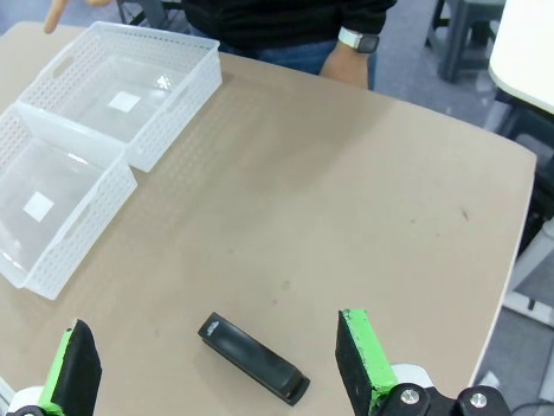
- Point to the stapler.
= <252, 360>
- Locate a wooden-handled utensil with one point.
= Not in the image.
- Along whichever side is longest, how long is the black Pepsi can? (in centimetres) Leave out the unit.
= No black Pepsi can visible.
